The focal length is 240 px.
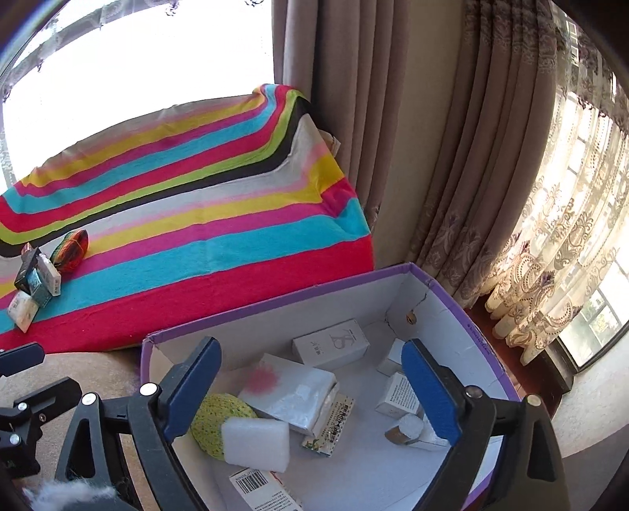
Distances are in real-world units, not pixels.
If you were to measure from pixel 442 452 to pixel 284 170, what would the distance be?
0.502 metres

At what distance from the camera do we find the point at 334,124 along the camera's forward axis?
0.412 meters

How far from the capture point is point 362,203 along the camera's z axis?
641 millimetres

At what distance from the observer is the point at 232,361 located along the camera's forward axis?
262 millimetres

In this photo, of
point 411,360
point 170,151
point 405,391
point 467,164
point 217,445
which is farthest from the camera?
point 467,164

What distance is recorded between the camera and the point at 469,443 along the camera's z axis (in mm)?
43

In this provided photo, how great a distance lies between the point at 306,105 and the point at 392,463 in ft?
1.757

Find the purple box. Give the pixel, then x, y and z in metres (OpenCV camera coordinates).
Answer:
(478,334), at (0.172, 0.064, 0.198)

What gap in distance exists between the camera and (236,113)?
0.509m

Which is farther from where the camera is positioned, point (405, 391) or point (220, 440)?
point (405, 391)

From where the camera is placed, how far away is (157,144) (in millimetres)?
462

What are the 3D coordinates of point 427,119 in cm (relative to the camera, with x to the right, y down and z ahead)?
(35.9, -46.8, 57.1)

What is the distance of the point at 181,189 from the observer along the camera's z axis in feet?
1.296

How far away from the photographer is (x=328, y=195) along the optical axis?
35.0 cm

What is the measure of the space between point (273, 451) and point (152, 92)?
2.694 ft

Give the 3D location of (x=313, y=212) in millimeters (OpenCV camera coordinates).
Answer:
(5, -85, 337)

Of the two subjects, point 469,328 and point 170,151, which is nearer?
point 469,328

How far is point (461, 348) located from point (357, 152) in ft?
1.557
